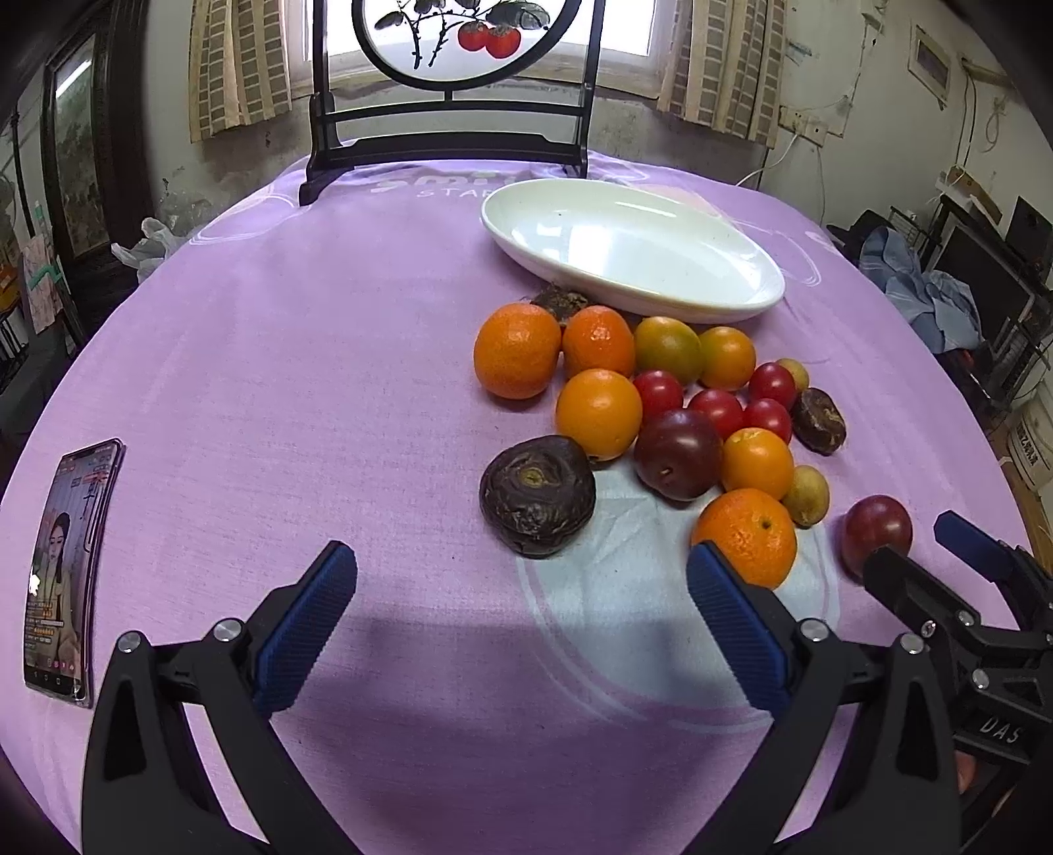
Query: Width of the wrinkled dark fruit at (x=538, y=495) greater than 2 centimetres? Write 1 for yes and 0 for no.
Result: 1
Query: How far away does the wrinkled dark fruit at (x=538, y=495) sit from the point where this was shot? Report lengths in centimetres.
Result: around 14.2 centimetres
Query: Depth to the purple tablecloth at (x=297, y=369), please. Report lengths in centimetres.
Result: around 20.0 centimetres
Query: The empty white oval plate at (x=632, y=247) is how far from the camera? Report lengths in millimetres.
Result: around 320 millimetres
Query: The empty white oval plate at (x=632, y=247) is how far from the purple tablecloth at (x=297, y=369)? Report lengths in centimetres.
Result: around 28.4 centimetres
